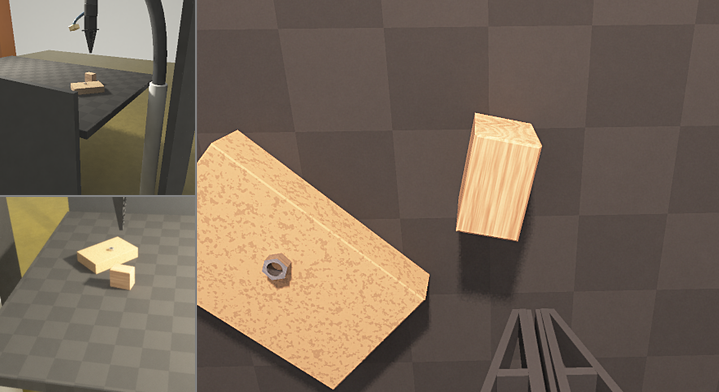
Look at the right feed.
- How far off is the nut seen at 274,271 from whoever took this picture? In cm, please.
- I'd estimate 27.4 cm.
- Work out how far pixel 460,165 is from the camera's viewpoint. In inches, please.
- Somewhere near 11.1 in.
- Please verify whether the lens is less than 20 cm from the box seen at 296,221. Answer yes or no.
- no
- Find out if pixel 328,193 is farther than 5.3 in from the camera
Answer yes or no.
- yes
